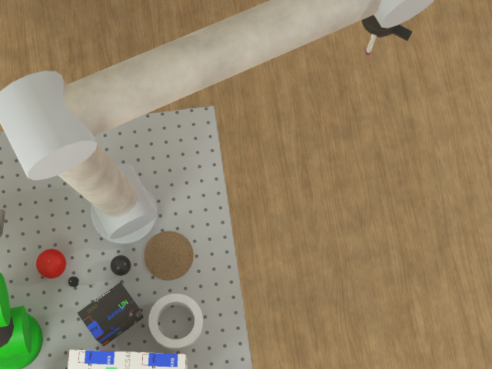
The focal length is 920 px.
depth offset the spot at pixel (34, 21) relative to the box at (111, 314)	1.13 metres
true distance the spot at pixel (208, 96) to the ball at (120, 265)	1.06 metres
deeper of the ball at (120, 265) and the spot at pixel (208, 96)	The spot at pixel (208, 96)
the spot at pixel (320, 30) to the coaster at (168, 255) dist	0.73 metres
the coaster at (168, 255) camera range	1.94 metres
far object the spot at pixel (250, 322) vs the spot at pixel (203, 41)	The spot at pixel (250, 322)
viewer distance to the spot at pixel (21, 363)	1.83 metres
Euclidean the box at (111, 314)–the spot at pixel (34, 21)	1.42 metres
